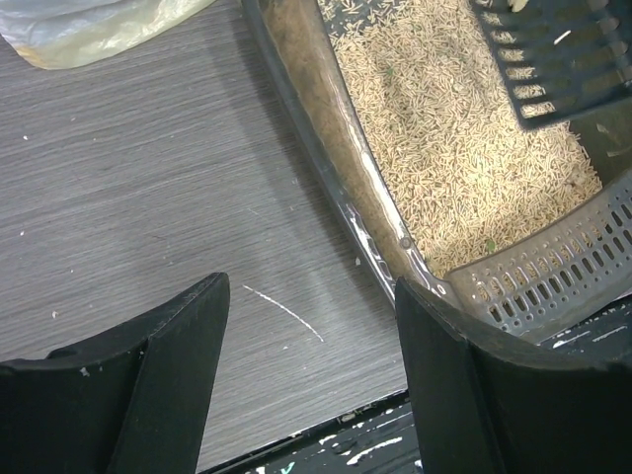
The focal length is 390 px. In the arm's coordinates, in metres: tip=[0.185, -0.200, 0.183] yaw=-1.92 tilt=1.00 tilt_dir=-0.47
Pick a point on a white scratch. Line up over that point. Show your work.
White scratch: at (249, 288)
Going straight down, the gripper lands at: (275, 281)
Gap right in the image ≈ -0.021 m
Gap up in the image ≈ -0.006 m
Image right, in the arm's axes = (cos(yaw), sin(yaw)) = (cos(-1.92), sin(-1.92)) = (-0.342, -0.940)
Image up, in the arm's axes = (-sin(yaw), cos(yaw)) = (0.940, -0.342)
Move = gap right × image right + gap up × image up = -0.021 × (-0.342, -0.940) + (-0.006) × (0.940, -0.342) = (0.002, 0.022) m
Goal = tip + move = (0.185, -0.200) + (0.002, 0.022) = (0.187, -0.178) m
Length of the move = √(0.002² + 0.022²) = 0.022 m
Lined up before moving (within 0.02 m)? 0.022 ≥ 0.02, so no
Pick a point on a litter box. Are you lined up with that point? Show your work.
Litter box: at (534, 288)
Going straight down, the gripper lands at: (275, 281)
Gap right in the image ≈ 0.172 m
Gap up in the image ≈ -0.004 m
Image right, in the arm's axes = (cos(yaw), sin(yaw)) = (cos(-1.92), sin(-1.92)) = (-0.342, -0.940)
Image up, in the arm's axes = (-sin(yaw), cos(yaw)) = (0.940, -0.342)
Move = gap right × image right + gap up × image up = 0.172 × (-0.342, -0.940) + (-0.004) × (0.940, -0.342) = (-0.063, -0.160) m
Goal = tip + move = (0.185, -0.200) + (-0.063, -0.160) = (0.122, -0.360) m
Length of the move = √((-0.063)² + (-0.160)²) = 0.172 m
Lined up (within 0.02 m)? 0.172 ≥ 0.02, so no
